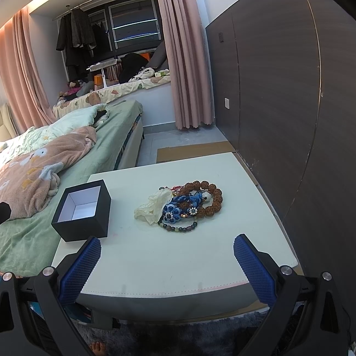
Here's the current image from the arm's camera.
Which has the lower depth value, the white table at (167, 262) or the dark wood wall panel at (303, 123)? Between the dark wood wall panel at (303, 123) and the white table at (167, 262), the nearer to the camera turns out to be the white table.
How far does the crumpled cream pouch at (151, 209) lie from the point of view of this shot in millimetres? The crumpled cream pouch at (151, 209) sits 315 millimetres from the camera.
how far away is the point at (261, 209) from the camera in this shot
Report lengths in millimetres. The range from the camera to the point at (261, 209) is 296 millimetres.
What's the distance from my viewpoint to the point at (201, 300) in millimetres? The range from the camera to the point at (201, 300) is 213 millimetres.
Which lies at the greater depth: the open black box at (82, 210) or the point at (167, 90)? Of the open black box at (82, 210) and the point at (167, 90), the one with the larger depth is the point at (167, 90).
